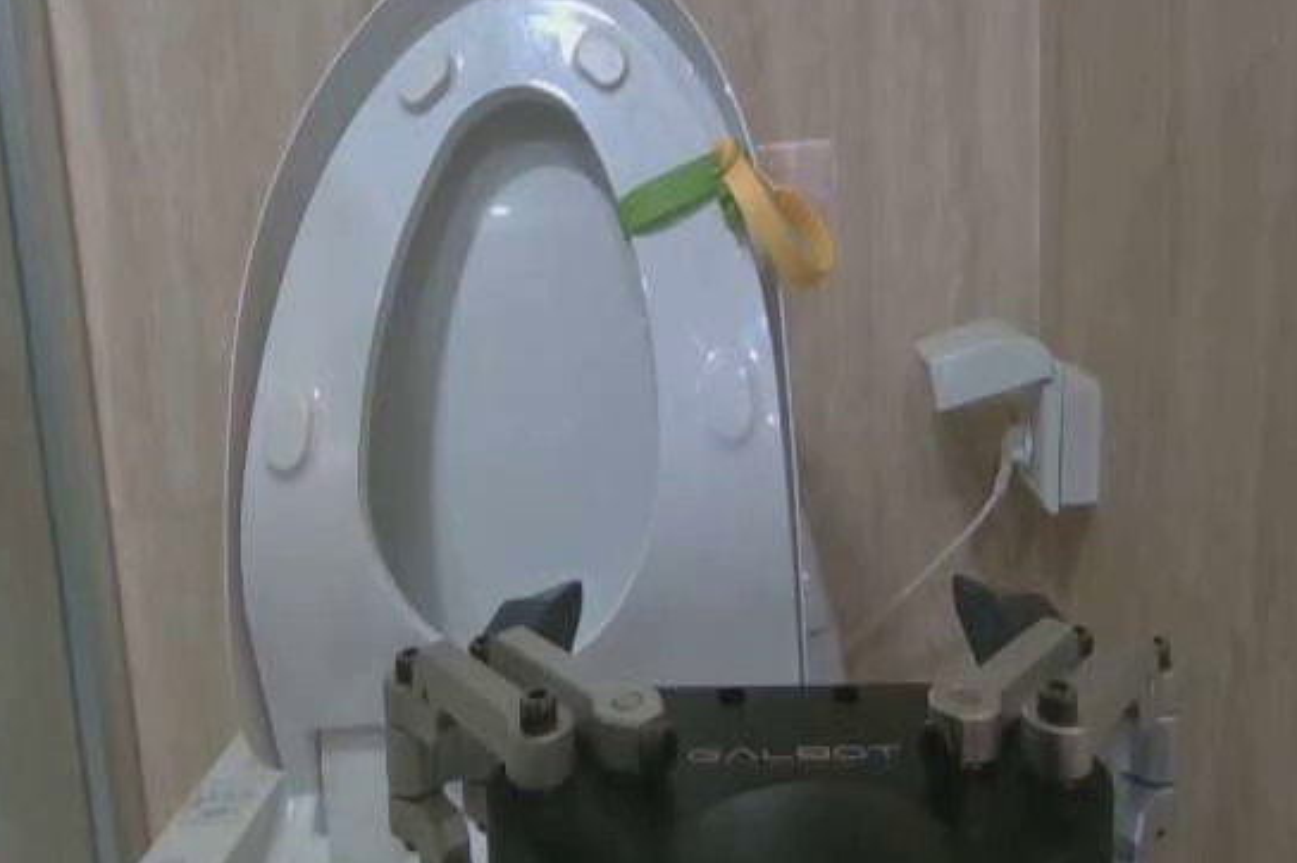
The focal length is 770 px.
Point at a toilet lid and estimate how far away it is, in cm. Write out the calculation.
Position in the image: (499, 401)
Edge pixels: (235, 356), (776, 311)
Apparent size = sqrt((776 - 235)**2 + (356 - 311)**2) = 543 px
Real size ~ 36.5 cm
Distance from the camera = focal length * real size / apparent size = 770 * 36.5 / 543 = 51.8 cm
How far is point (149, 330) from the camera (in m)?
0.828
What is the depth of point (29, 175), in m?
0.801
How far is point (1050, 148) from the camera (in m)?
0.794
